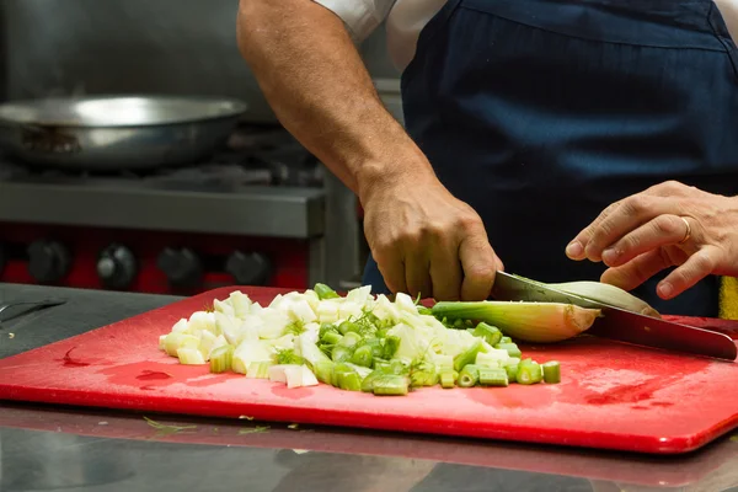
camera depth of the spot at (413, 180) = 2.0 meters.
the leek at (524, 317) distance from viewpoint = 1.8 meters.
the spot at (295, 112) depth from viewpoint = 2.1 meters.
